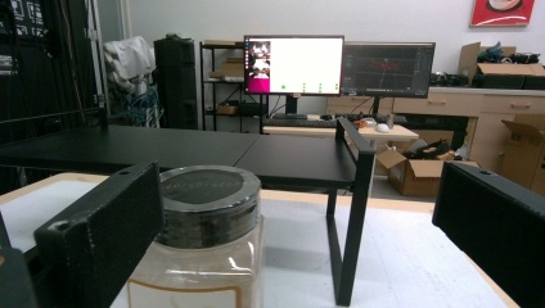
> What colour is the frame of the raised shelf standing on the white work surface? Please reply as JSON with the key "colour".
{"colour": "black"}
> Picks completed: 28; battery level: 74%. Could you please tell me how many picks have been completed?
28 picks
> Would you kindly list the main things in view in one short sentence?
In view are a lidded jar, black gripper fingers, a black raised shelf, two monitors, cardboard boxes, shelving and cabinets.
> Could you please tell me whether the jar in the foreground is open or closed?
Closed with a lid
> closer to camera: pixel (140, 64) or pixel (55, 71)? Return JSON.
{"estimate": "pixel (55, 71)"}
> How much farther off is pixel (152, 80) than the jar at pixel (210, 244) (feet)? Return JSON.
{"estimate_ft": 7.8}
